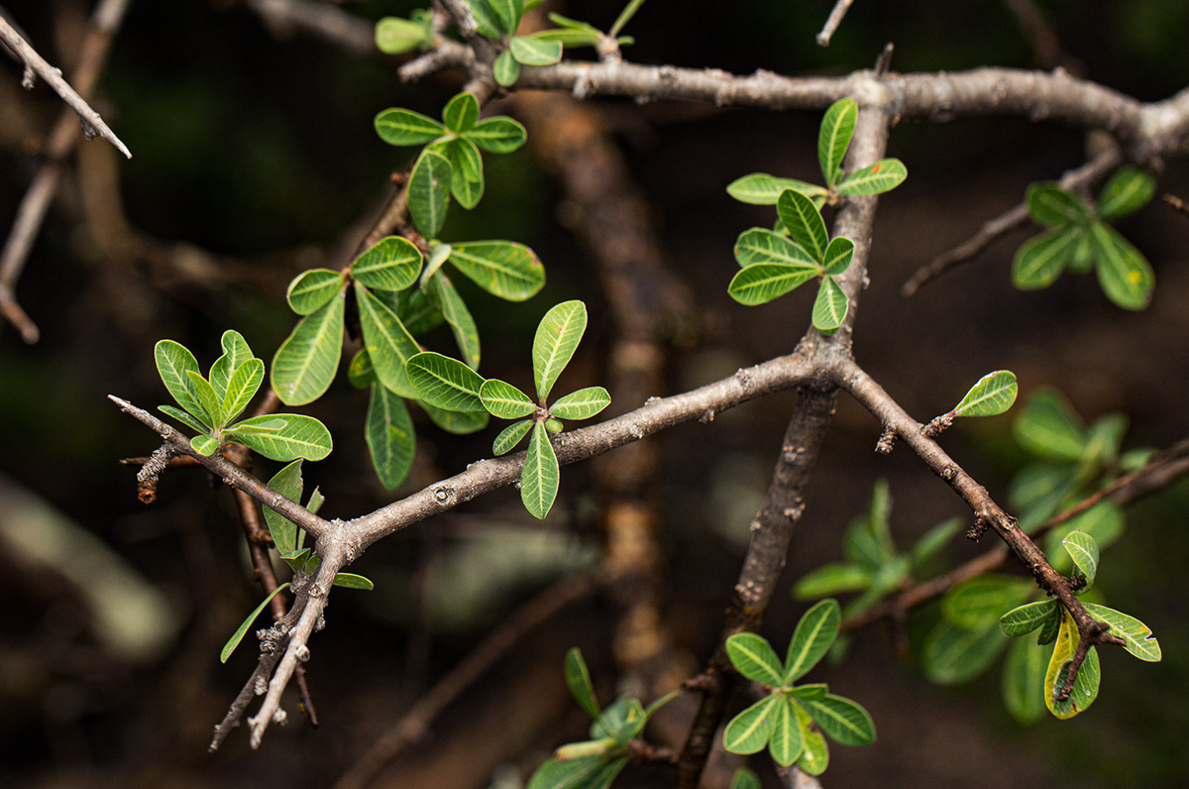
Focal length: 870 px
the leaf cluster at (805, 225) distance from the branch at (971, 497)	85 millimetres.
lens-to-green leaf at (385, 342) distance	251 millimetres.
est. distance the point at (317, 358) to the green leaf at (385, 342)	20 millimetres.
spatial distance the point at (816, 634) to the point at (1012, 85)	204 millimetres.
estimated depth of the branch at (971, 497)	216 millimetres.
